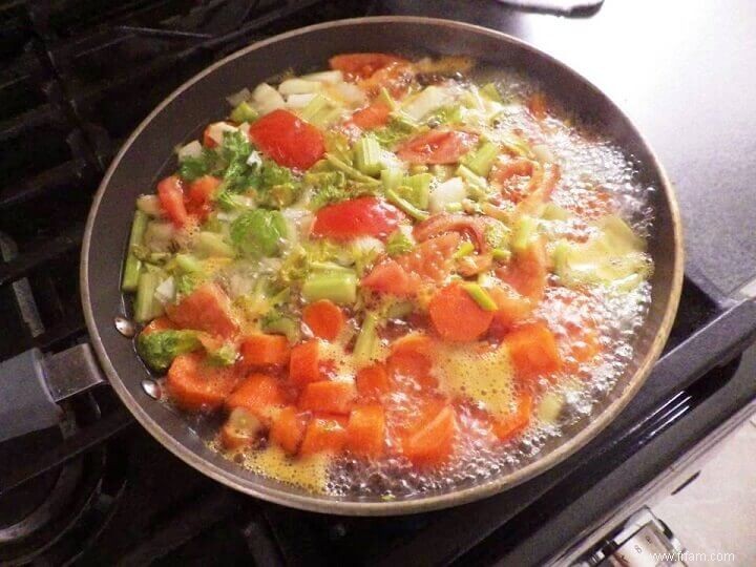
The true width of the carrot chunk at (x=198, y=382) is 3.2 cm.
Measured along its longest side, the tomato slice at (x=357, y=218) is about 4.6 cm.
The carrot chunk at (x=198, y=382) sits 50.2 cm from the camera.
